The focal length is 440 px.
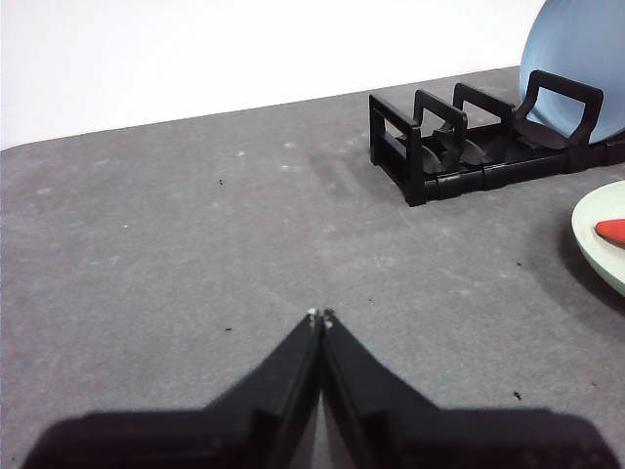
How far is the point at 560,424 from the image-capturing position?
0.179 feet

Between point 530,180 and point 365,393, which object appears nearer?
point 365,393

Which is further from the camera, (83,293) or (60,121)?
(60,121)

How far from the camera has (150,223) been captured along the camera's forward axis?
44.8 cm

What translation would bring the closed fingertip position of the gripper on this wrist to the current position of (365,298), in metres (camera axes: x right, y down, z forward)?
(0.034, 0.020, 0.192)

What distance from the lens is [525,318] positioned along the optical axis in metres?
0.29

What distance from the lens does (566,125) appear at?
470mm

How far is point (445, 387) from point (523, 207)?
0.727 feet

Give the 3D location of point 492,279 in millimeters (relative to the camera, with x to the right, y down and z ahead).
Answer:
(127, 33, 327)

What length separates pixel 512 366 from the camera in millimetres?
261

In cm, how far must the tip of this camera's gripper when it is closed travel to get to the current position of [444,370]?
16.0

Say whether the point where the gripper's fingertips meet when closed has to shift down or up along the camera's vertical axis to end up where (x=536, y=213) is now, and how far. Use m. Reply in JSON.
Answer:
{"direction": "up", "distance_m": 0.046}

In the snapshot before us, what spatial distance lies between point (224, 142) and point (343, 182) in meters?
0.22

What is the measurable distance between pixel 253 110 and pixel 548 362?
60.9 cm

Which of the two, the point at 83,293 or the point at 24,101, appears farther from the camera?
the point at 24,101

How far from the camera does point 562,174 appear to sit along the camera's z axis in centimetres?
45.5

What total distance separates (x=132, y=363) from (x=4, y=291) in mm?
167

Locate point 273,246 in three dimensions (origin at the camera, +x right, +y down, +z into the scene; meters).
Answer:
(-0.041, 0.010, 0.393)

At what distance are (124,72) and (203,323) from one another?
53.1cm

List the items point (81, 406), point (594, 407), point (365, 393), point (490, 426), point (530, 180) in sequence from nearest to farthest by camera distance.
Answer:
point (490, 426) → point (365, 393) → point (594, 407) → point (81, 406) → point (530, 180)

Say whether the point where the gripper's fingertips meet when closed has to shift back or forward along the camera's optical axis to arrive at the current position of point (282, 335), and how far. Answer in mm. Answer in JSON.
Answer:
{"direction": "forward", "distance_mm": 168}

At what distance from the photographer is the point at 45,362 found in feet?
0.99

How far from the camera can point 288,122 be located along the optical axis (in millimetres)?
677

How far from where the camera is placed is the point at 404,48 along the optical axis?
0.78 metres

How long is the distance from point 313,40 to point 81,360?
2.013ft

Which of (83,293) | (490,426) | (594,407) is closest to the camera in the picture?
(490,426)

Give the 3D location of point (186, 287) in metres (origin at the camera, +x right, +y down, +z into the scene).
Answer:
(-0.107, 0.042, 0.354)
